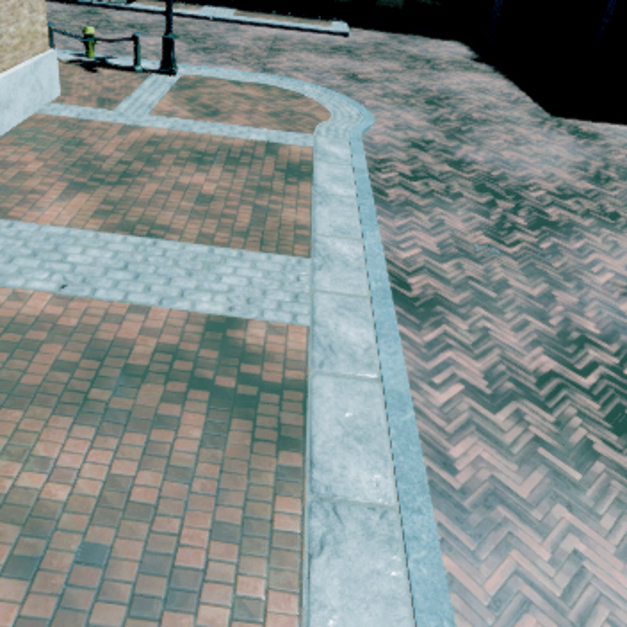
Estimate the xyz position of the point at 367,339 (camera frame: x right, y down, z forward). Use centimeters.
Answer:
(51, 21, 569)

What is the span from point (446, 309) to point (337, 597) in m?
3.60

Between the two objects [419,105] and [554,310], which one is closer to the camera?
[554,310]

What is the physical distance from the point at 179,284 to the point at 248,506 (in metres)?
2.63

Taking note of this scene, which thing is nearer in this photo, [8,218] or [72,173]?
[8,218]

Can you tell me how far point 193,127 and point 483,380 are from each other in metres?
6.75

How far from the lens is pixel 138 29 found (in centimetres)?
1641

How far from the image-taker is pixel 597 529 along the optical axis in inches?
181

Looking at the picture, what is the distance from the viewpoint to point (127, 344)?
5.13m

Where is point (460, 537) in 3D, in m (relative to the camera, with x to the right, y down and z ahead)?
(1.00, 1.51, 4.35)

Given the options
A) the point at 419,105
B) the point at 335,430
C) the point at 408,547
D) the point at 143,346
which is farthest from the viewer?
the point at 419,105

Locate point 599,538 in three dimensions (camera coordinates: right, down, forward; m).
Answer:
(2.01, 1.55, 4.54)

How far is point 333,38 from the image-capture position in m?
18.9

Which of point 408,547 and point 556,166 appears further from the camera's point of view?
point 556,166

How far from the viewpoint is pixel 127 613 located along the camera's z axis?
3455 millimetres

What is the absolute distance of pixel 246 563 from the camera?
3.79m

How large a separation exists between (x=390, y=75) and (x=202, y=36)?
6.16 metres

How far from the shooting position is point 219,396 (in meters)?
4.84

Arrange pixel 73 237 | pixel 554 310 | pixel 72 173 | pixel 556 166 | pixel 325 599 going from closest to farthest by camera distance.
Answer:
pixel 325 599 < pixel 73 237 < pixel 554 310 < pixel 72 173 < pixel 556 166

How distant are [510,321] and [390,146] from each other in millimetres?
5227

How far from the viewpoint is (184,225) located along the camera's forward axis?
22.8ft

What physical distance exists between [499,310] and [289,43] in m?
13.9

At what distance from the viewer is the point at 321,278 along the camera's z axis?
6413 millimetres
